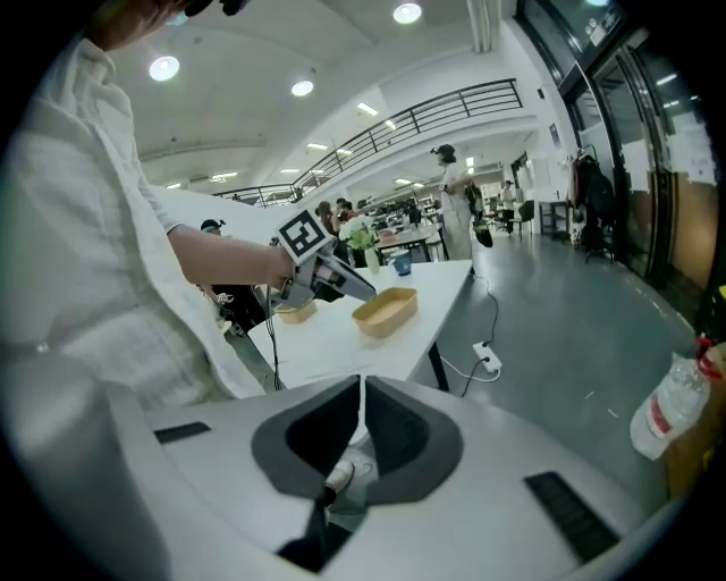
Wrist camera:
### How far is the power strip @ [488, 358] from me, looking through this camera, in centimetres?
~96.4 cm

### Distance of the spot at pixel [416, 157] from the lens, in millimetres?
~3257 mm

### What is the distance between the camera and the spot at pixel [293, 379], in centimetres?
~31.9 cm

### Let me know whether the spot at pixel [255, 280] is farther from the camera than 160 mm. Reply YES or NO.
YES

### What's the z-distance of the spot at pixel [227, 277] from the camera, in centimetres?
~22.3 cm

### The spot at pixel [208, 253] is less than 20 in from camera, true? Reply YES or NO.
YES

